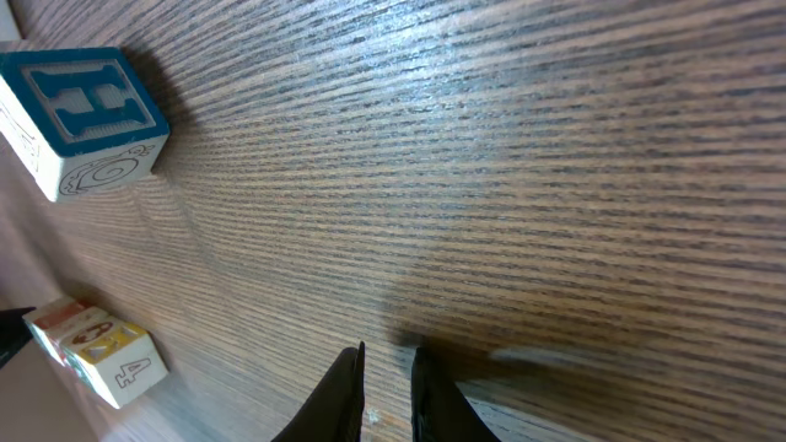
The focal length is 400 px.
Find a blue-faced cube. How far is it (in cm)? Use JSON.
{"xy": [82, 124], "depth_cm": 10.3}
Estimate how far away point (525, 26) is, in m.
0.06
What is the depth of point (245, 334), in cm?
14.8
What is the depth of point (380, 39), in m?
0.07
